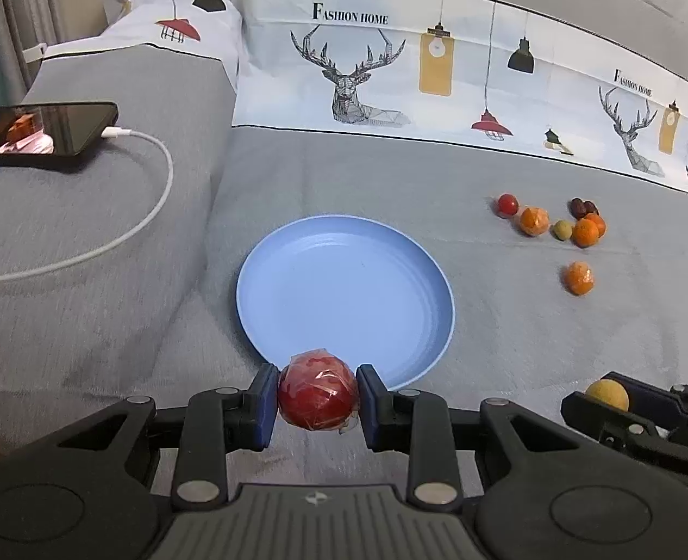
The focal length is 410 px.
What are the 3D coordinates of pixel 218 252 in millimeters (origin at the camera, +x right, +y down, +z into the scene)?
(-130, -29, 404)

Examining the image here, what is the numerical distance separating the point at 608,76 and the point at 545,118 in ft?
0.645

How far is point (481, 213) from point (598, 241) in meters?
0.194

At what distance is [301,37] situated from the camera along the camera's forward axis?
58.1 cm

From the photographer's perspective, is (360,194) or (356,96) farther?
(356,96)

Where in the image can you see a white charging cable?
[112, 245]

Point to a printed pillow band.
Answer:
(440,69)

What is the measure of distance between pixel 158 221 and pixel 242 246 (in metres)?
0.146

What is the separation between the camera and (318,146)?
54.8 cm

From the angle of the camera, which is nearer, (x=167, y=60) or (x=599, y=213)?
(x=167, y=60)

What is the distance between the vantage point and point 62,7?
62.7 cm

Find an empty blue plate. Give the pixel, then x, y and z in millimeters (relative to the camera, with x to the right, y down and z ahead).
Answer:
(348, 287), at (4, 7, 394)

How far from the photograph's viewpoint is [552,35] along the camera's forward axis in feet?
1.918

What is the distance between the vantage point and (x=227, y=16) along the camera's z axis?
515 mm

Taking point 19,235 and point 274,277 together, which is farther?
point 274,277

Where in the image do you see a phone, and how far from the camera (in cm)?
(32, 133), 23.2 cm

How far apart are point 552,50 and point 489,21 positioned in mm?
144

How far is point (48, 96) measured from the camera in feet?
0.956

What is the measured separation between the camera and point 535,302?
1.381 feet

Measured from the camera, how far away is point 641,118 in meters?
0.672

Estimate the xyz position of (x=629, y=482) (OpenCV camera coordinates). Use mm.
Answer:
(54, 38, 54)
